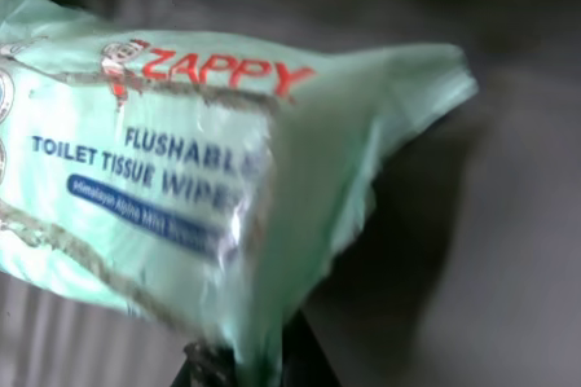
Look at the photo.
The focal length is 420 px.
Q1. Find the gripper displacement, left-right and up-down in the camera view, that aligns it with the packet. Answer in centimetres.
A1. 1.5 cm to the left; 4.3 cm up.

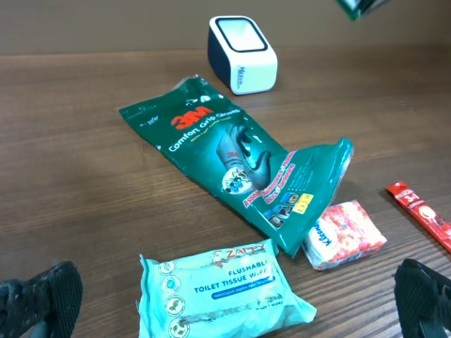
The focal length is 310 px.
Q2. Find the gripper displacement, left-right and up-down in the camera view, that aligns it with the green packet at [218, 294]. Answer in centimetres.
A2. 1.5 cm to the left; 10.8 cm down.

